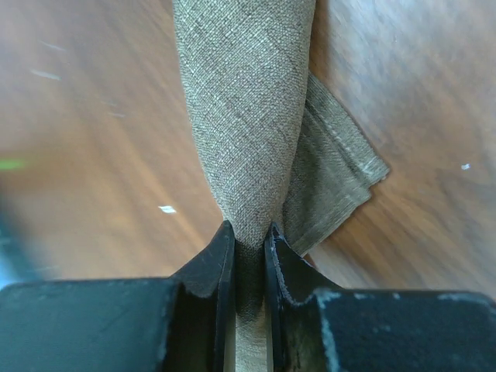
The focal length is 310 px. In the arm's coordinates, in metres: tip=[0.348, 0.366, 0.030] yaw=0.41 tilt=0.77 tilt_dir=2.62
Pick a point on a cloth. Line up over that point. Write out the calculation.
Cloth: at (287, 159)
Going straight down, the gripper lands at: (270, 214)
Gap right in the picture ≈ 0.022 m
Gap up in the picture ≈ 0.038 m
Picture right, in the arm's axes = (cos(yaw), sin(yaw)) = (cos(0.41), sin(0.41)) = (0.917, 0.399)
Picture up, in the arm's axes = (-sin(yaw), cos(yaw)) = (-0.399, 0.917)
Move = gap right * picture right + gap up * picture up = 0.022 * (0.917, 0.399) + 0.038 * (-0.399, 0.917) = (0.005, 0.044) m
New position = tip + move = (0.348, 0.366) + (0.005, 0.044) = (0.353, 0.410) m
Distance to move = sqrt(0.005^2 + 0.044^2) = 0.044 m
Lined up before moving (within 0.02 m)? 0.044 >= 0.02, so no
